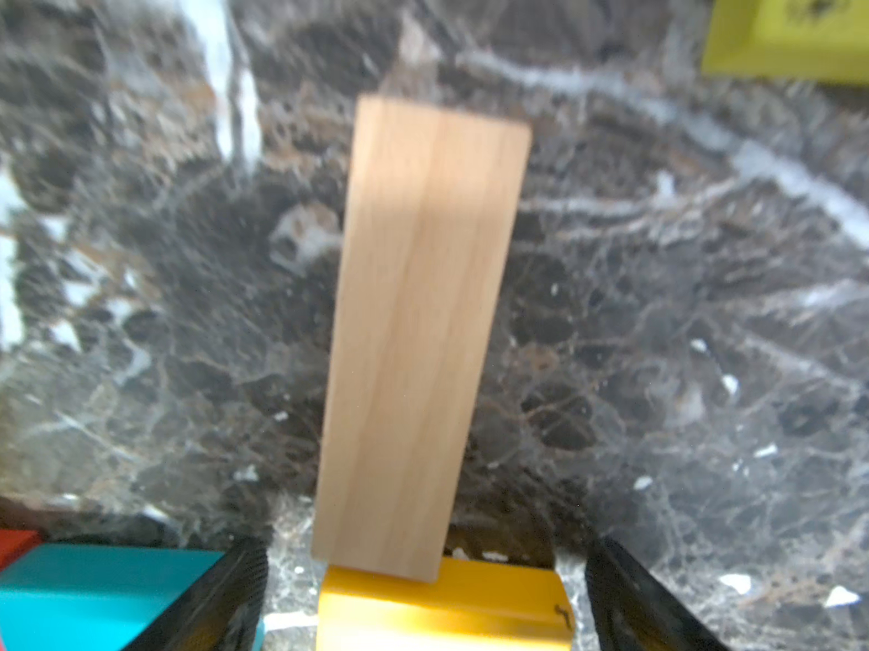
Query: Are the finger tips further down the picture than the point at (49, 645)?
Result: no
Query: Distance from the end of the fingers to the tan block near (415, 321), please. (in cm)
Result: 6.0 centimeters
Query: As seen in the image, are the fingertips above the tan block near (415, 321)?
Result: no
